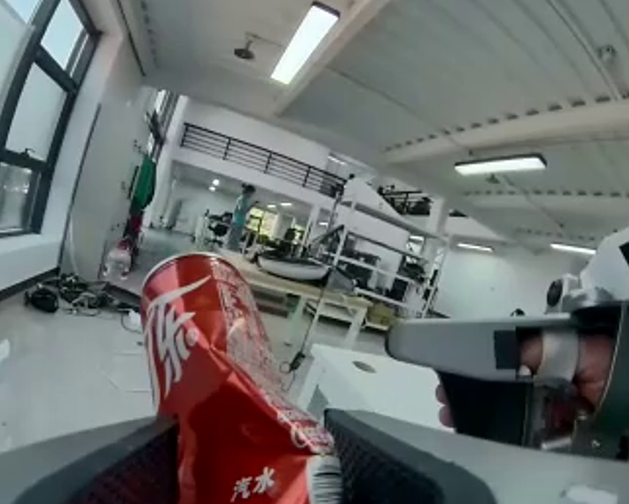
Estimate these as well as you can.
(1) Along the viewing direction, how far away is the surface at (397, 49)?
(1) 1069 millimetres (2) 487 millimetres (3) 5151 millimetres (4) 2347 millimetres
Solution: 4
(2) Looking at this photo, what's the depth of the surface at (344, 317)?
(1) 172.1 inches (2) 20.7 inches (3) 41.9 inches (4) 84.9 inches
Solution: 1
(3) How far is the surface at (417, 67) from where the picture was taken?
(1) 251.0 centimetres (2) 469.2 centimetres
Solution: 1
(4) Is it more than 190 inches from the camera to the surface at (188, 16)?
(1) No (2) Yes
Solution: 1
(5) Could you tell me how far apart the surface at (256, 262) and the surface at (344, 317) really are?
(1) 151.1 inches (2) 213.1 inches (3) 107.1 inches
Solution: 3
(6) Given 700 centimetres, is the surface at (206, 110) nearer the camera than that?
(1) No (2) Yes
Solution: 2
